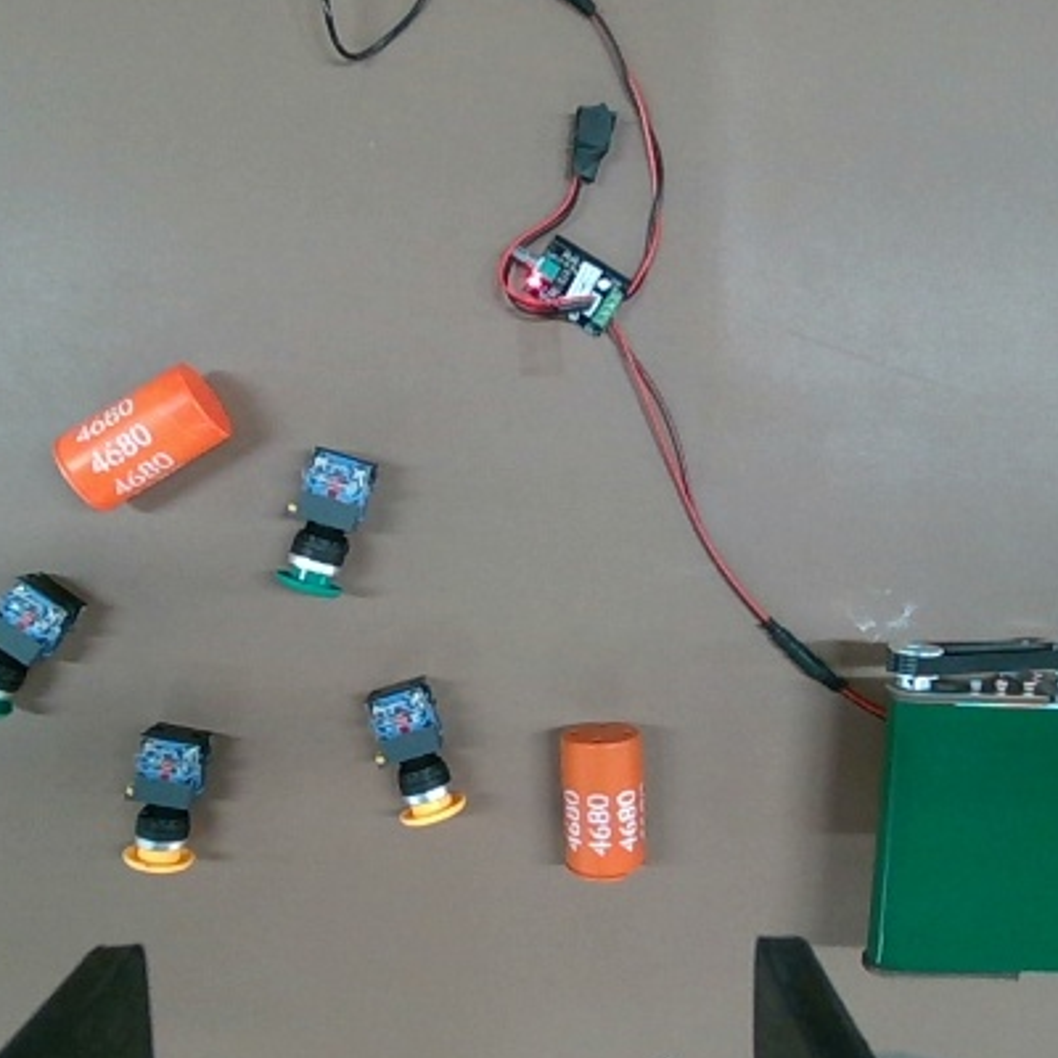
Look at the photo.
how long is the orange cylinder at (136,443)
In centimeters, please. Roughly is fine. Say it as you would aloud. Nine centimetres.
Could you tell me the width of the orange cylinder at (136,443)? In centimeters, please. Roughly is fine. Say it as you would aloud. Five centimetres.
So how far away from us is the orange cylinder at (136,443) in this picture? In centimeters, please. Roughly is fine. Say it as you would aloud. Fifty-three centimetres.
